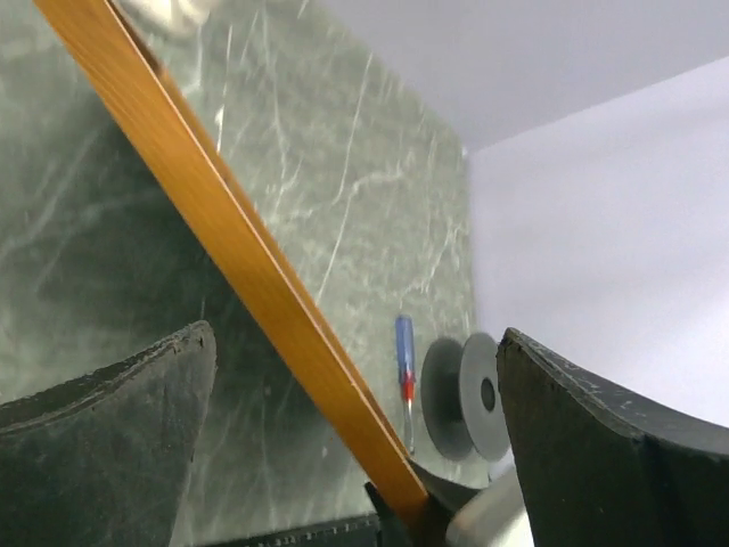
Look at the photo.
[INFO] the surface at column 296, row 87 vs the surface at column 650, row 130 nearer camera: the surface at column 296, row 87
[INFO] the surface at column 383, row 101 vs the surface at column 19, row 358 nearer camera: the surface at column 19, row 358
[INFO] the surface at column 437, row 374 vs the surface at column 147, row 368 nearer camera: the surface at column 147, row 368
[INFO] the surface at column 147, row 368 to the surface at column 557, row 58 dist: 92.6 cm
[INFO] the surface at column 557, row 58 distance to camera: 84.8 cm
